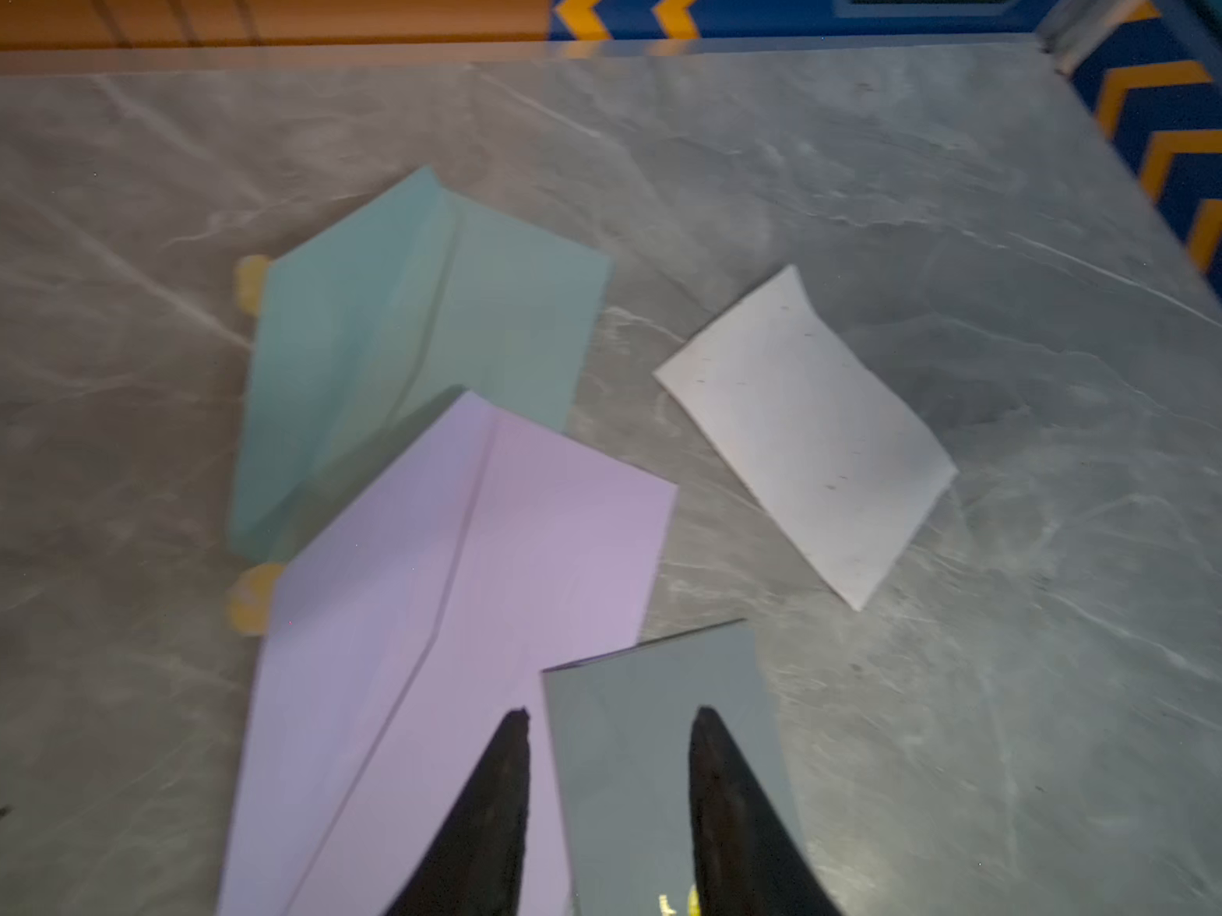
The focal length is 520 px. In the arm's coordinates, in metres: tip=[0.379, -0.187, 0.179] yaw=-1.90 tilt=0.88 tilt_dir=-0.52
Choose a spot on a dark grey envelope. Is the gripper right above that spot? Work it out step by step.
Dark grey envelope: at (622, 699)
Where the gripper would land: (532, 697)
Error right in the image ≈ 0.042 m
Error up in the image ≈ -0.002 m
Image right, in the arm's axes = (cos(yaw), sin(yaw)) = (cos(-1.90), sin(-1.90)) = (-0.323, -0.946)
Image up, in the arm's axes = (-sin(yaw), cos(yaw)) = (0.946, -0.323)
Move = error right · image right + error up · image up = 0.042 · (-0.323, -0.946) + (-0.002) · (0.946, -0.323) = (-0.015, -0.039) m
Goal = tip + move = (0.379, -0.187) + (-0.015, -0.039) = (0.364, -0.226) m
Length of the move = √((-0.015)² + (-0.039)²) = 0.042 m
Lined up (within 0.02 m)? 0.042 ≥ 0.02, so no
